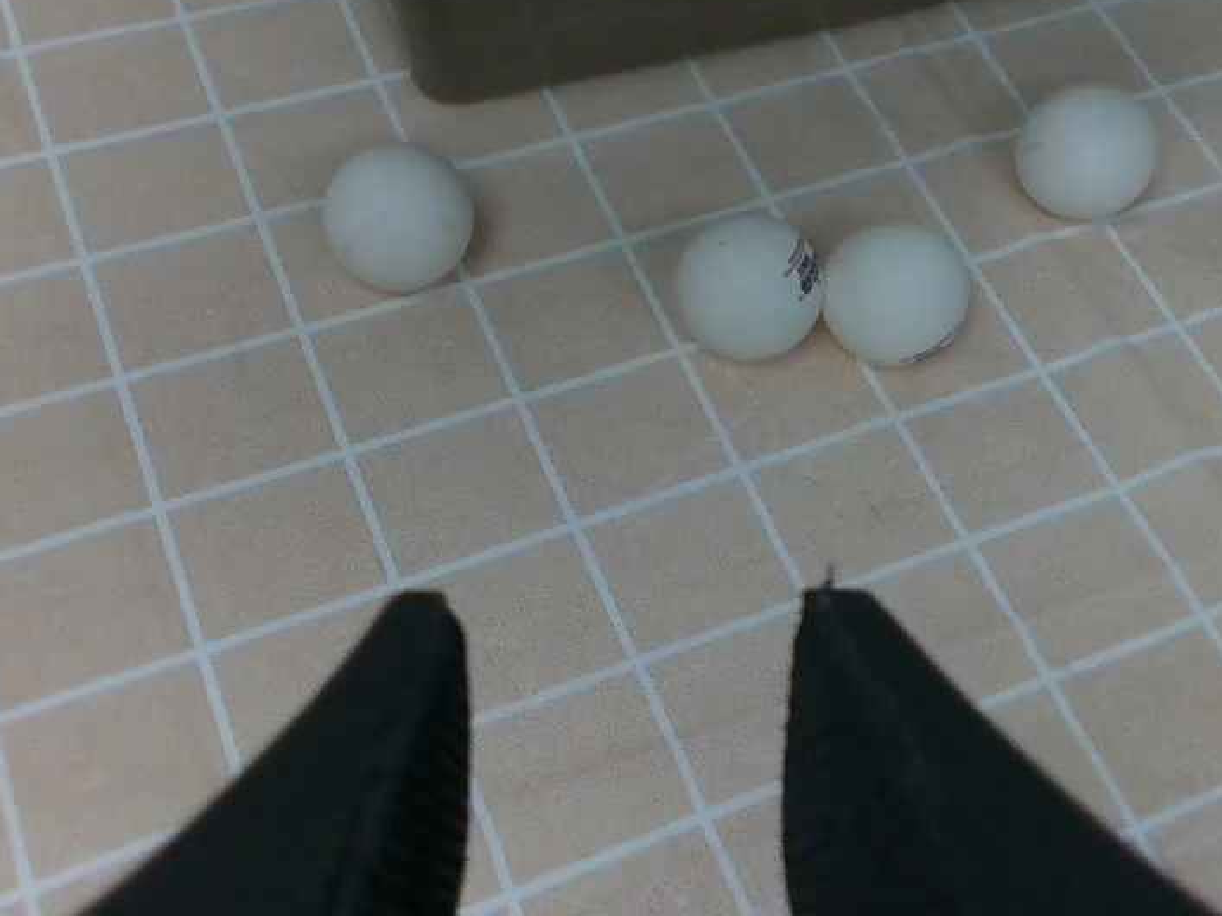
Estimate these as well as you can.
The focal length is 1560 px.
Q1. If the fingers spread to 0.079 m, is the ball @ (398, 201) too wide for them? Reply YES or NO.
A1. NO

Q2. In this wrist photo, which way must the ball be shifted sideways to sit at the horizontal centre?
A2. Right

